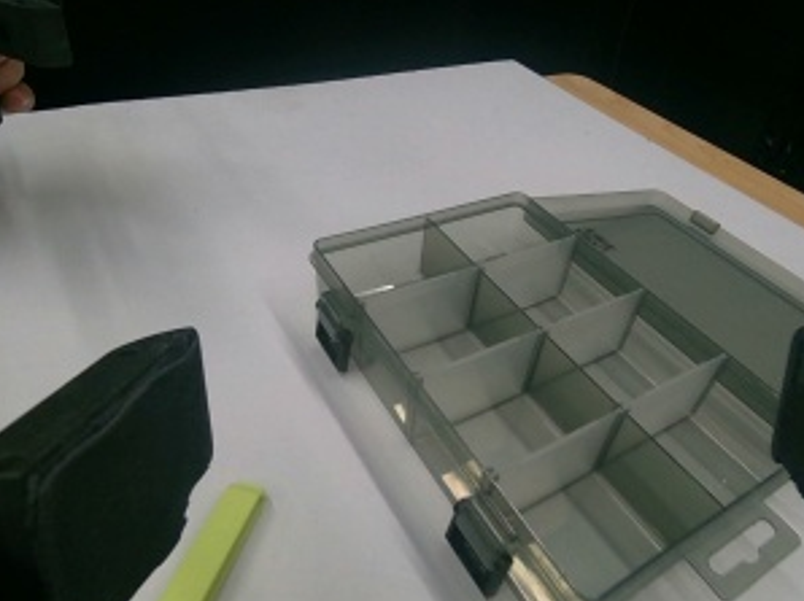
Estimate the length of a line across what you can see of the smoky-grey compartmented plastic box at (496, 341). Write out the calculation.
True size ~ 22.0 cm
Edges: (332, 237), (790, 528)
Apparent size = sqrt((790 - 332)**2 + (528 - 237)**2) = 543 px
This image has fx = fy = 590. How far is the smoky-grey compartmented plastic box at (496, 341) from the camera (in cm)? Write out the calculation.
Distance = focal length * true size / apparent size = 590 * 22.0 / 543 = 23.9 cm
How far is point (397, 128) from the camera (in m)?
0.48
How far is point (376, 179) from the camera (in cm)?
41.6
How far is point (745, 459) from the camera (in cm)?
25.9
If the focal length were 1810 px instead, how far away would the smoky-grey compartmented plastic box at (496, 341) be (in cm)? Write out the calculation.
Distance = focal length * true size / apparent size = 1810 * 22.0 / 543 = 73.3 cm
